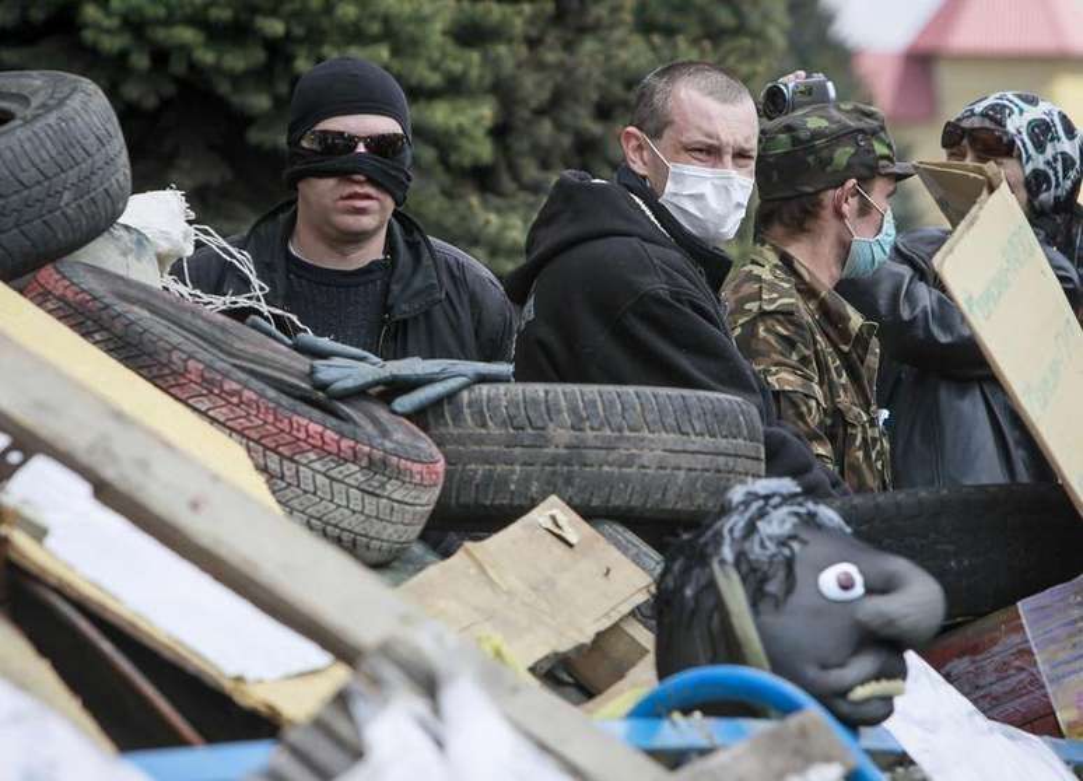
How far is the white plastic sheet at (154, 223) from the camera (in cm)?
936.7
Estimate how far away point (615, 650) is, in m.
7.414
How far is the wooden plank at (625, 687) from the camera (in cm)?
668.6
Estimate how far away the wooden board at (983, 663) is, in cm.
875.0
